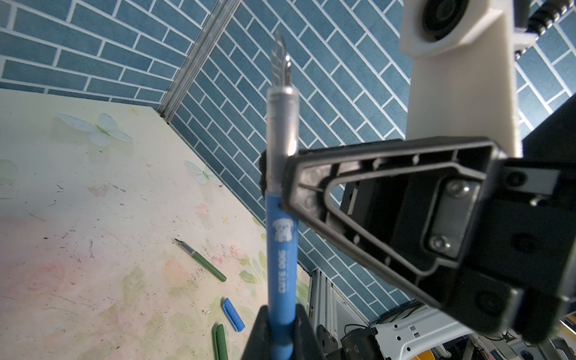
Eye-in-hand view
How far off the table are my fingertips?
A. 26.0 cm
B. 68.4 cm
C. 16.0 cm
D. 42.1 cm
A
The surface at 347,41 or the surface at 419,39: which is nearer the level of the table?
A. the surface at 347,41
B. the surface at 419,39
B
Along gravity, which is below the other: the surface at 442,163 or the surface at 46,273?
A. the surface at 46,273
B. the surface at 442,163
A
